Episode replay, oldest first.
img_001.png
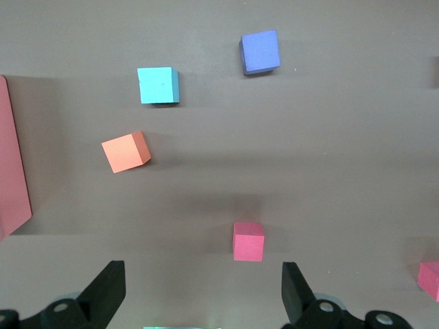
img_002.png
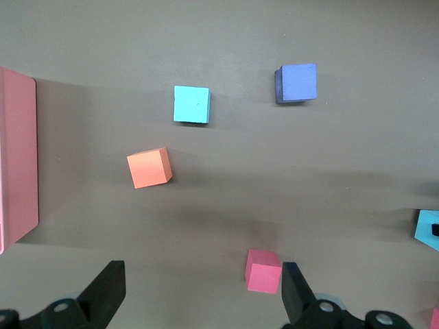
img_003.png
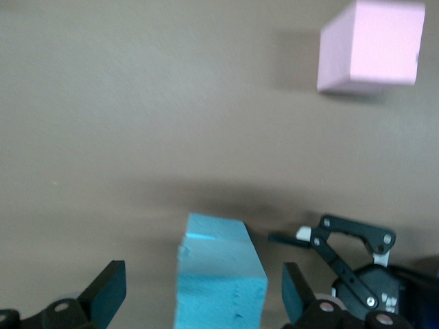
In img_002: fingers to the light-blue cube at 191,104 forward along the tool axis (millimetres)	303
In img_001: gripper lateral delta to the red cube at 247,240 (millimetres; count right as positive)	+61
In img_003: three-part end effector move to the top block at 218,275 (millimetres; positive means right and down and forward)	[+8, +8, +7]
